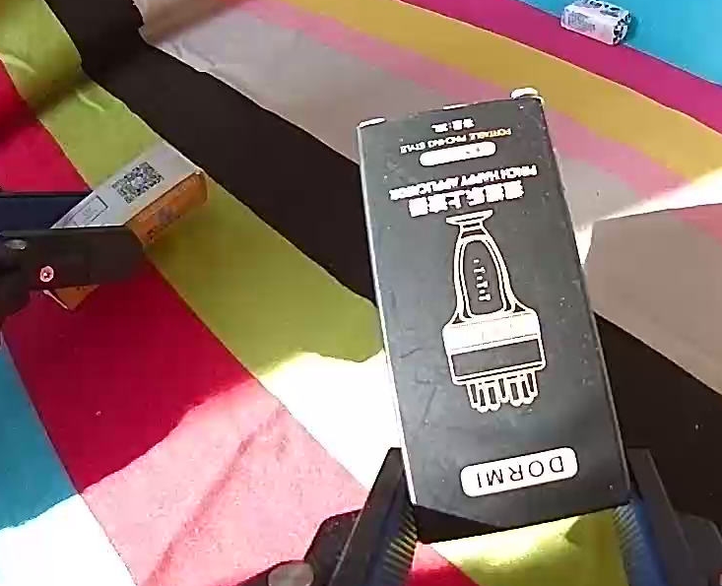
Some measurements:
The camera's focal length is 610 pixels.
The scene depth at point (x=244, y=142) is 0.27 m.
Looking at point (x=301, y=4) and point (x=506, y=382), the one further back is point (x=301, y=4).
Straight-line distance, point (x=150, y=109) to point (x=301, y=4): 0.13 m.
The picture puts point (x=147, y=514) at a depth of 0.16 m.
Of the pair point (x=371, y=428) and point (x=150, y=109), the one farther out is point (x=150, y=109).
The Euclidean distance from point (x=302, y=116) to point (x=147, y=514) measures 0.19 m.
